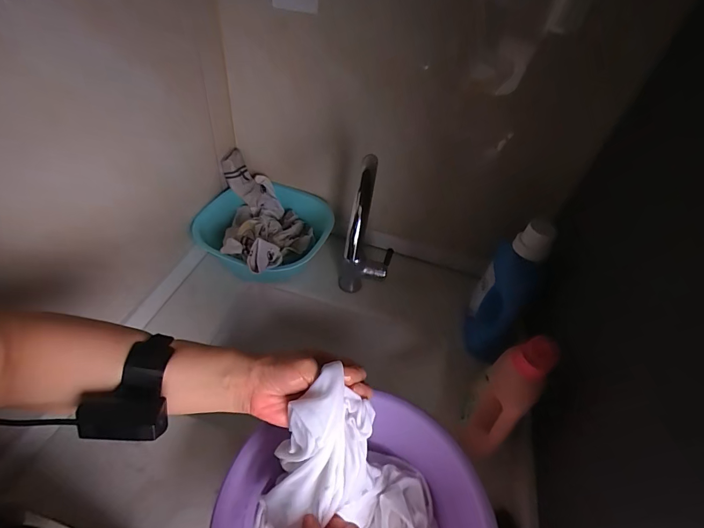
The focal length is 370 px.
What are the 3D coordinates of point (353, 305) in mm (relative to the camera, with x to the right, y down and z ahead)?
(3, 90, 807)

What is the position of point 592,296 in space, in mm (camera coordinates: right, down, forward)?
(371, 49, 574)

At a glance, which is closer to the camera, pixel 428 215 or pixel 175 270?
pixel 175 270

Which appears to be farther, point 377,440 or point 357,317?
point 357,317

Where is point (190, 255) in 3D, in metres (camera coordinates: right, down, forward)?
(-0.342, -0.018, 0.772)

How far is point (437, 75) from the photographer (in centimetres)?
142.2

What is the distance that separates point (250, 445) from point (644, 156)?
75.7 cm

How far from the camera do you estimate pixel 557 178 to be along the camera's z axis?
1131 mm

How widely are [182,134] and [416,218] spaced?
0.828 metres

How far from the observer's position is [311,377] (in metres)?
0.367

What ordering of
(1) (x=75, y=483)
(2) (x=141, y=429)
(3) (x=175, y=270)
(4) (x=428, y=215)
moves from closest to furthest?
(2) (x=141, y=429) → (1) (x=75, y=483) → (3) (x=175, y=270) → (4) (x=428, y=215)

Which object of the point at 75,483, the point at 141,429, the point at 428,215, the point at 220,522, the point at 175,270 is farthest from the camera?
the point at 428,215

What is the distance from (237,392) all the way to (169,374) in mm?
67

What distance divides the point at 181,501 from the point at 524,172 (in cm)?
119.6

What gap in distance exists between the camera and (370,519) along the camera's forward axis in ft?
1.623

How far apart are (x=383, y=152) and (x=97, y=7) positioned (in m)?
0.951

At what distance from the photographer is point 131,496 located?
0.498 m

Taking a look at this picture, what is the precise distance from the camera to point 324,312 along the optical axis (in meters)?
0.809

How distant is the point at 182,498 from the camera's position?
50.9 centimetres

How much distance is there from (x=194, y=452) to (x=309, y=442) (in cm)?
29.4

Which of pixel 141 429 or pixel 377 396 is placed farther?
pixel 377 396

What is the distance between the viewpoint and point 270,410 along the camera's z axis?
369mm

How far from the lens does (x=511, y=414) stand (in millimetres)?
503
